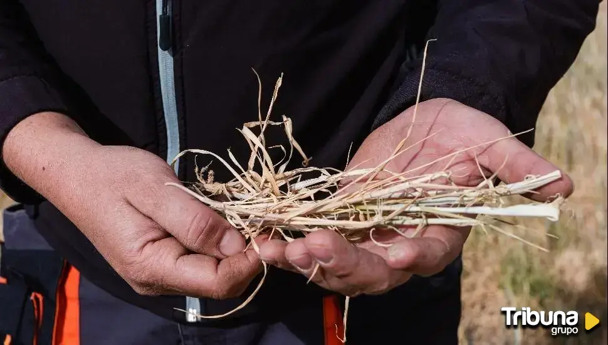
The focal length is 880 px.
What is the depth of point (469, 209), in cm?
48.3
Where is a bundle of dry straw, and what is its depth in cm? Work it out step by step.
Pixel: (350, 192)
Edge pixels: (175, 186), (557, 208)
Size in pixels = sqrt((557 - 175)^2 + (208 - 186)^2) = 383 px
Actual size ≈ 22.0 cm
Depth = focal length * actual size / size in pixels = 880 * 22.0 / 383 = 50.5 cm
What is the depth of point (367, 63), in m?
0.578
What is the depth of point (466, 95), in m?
0.529
